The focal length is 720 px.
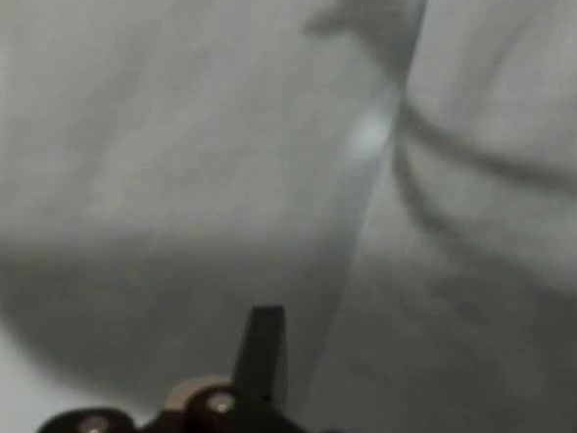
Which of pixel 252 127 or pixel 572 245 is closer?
pixel 572 245

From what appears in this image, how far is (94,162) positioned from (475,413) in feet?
0.454

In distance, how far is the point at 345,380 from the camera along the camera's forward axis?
0.697ft

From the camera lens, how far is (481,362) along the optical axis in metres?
0.200

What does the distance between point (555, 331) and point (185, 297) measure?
0.364ft

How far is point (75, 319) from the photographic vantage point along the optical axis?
0.236 metres

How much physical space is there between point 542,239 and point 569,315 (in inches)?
0.89

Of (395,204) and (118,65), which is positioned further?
(118,65)

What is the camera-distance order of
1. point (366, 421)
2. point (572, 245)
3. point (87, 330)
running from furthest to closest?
point (87, 330), point (366, 421), point (572, 245)

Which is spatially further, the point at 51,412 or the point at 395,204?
the point at 51,412

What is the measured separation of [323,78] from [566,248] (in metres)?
0.083

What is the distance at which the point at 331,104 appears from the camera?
208 mm

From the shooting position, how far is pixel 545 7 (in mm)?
191

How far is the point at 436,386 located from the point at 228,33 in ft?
0.391

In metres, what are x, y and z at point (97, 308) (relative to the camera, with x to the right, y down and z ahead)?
(-0.060, 0.030, 0.234)

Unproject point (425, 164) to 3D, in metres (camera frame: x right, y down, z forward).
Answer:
(0.039, -0.015, 0.201)

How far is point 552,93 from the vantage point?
191 millimetres

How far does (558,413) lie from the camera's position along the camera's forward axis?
195mm

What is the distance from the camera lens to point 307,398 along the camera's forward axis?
217mm

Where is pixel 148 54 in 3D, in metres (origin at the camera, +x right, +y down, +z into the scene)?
(-0.041, -0.048, 0.222)

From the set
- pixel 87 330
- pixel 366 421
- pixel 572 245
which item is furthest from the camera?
pixel 87 330

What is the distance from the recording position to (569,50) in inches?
7.46

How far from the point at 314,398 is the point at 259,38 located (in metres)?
0.108
